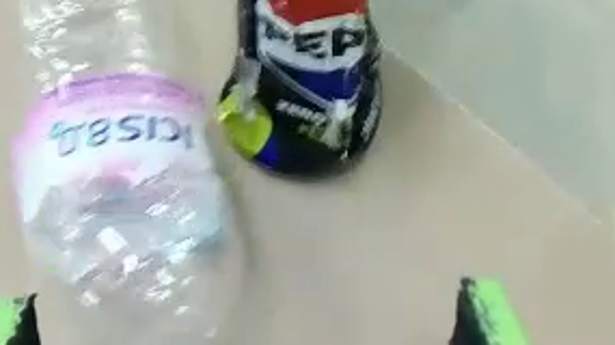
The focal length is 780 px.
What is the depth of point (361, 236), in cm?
22.6
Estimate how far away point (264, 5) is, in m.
0.191
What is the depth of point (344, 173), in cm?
23.9
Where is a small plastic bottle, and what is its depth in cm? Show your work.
Pixel: (117, 184)
Edges: (26, 226), (219, 179)
Size in pixels = sqrt((219 - 26)^2 + (226 - 179)^2) = 199 px
True size ≈ 5.0 cm
Distance from the camera = focal length * true size / size in pixels = 780 * 5.0 / 199 = 19.6 cm
